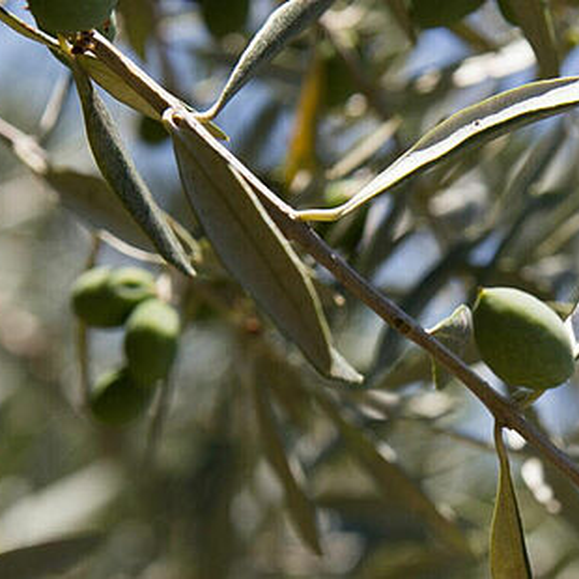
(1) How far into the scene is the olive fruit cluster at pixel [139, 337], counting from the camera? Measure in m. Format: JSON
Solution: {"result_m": 0.348}
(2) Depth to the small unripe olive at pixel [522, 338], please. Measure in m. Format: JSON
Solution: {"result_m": 0.270}
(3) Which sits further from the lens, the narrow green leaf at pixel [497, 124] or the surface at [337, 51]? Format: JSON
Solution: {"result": "surface at [337, 51]"}
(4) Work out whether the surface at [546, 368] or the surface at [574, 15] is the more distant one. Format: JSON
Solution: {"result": "surface at [574, 15]"}
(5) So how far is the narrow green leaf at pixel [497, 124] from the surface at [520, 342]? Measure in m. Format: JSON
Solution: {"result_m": 0.033}
